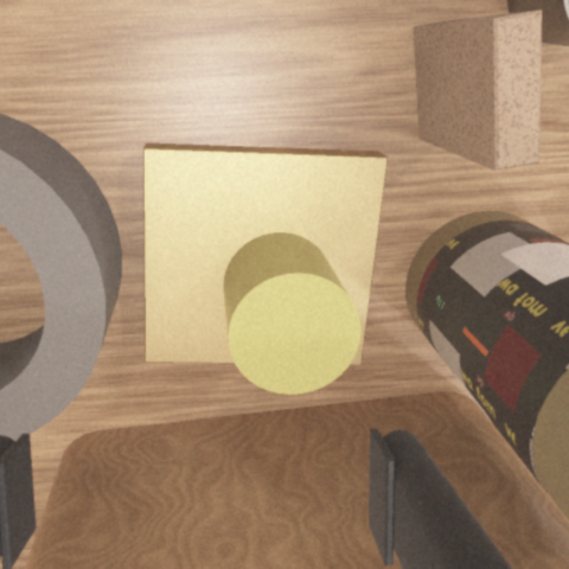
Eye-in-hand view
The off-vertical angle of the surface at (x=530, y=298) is 0°.
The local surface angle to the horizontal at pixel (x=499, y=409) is 90°.
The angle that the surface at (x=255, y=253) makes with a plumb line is 0°.
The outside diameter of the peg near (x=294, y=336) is 0.04 m.
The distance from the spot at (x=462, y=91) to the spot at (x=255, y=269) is 0.08 m.
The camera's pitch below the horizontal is 68°.
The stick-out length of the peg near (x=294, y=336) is 0.05 m.
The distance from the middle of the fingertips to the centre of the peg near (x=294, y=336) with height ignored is 0.03 m.
